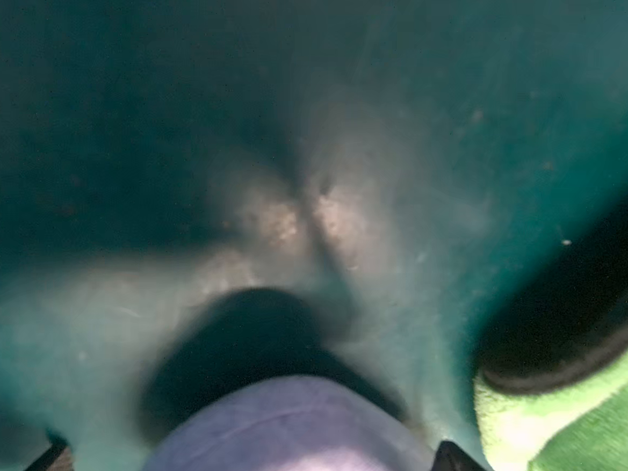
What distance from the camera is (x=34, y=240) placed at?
0.054 metres

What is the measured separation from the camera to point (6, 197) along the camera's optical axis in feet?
0.159

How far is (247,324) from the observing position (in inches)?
3.40

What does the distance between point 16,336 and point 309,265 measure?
62 millimetres

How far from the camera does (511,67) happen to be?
0.074m

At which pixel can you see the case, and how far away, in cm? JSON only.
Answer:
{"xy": [279, 451], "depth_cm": 8.0}

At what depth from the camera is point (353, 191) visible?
0.251ft

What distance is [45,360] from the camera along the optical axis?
0.068 metres

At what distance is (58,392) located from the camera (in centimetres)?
7.4

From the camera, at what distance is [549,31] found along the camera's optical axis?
7.3 centimetres

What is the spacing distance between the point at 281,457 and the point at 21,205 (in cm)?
7.0

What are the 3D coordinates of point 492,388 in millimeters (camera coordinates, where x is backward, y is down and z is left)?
(-130, 47, -57)

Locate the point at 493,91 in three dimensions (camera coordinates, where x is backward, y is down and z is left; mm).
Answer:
(-76, -25, -33)

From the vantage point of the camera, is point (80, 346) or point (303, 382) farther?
point (303, 382)

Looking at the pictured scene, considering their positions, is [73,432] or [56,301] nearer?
[56,301]

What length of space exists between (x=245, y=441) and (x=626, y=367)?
0.364 feet

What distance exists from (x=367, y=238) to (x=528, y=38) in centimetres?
4.4
